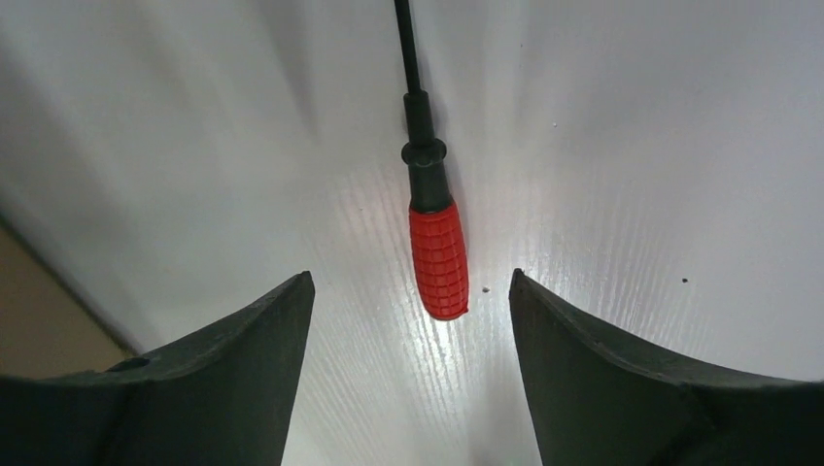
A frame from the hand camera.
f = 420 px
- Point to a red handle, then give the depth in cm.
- (438, 255), 17 centimeters
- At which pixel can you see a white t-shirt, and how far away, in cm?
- This photo doesn't show any white t-shirt.
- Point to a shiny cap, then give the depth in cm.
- I can't see the shiny cap here.
